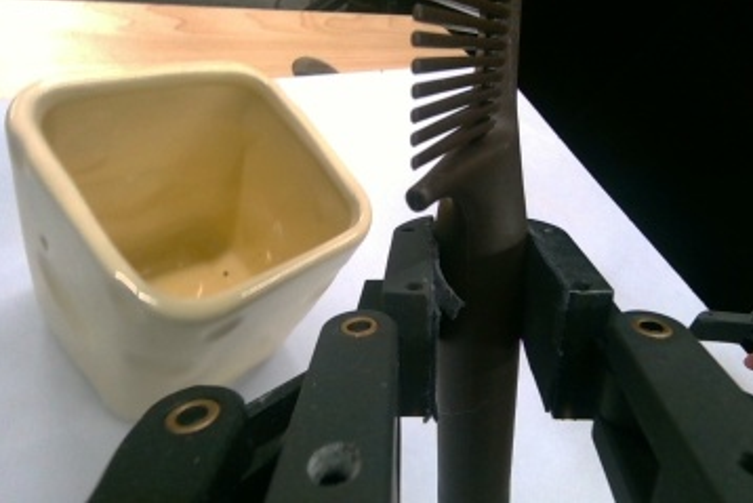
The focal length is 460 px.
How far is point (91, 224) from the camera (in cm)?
10.8
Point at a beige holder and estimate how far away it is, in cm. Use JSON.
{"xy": [194, 205], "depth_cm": 20.0}
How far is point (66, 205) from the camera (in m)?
0.108
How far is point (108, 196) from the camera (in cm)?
16.9
